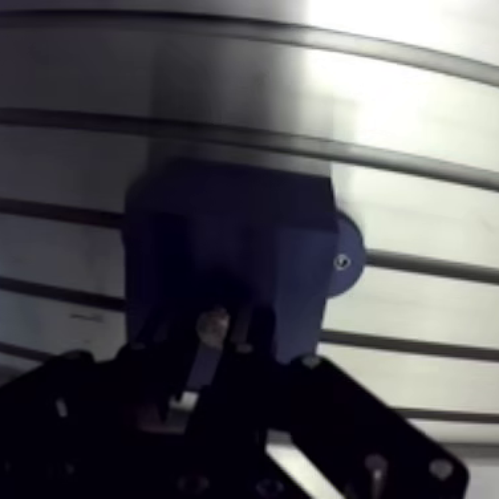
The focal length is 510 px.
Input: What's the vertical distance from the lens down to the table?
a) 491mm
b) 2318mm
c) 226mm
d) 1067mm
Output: c
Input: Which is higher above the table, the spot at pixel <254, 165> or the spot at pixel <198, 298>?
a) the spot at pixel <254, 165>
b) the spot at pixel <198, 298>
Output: b
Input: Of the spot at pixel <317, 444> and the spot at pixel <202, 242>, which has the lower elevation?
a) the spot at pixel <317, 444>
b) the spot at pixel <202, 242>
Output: b
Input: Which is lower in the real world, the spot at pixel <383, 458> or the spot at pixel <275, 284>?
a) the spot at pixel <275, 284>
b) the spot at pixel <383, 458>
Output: a
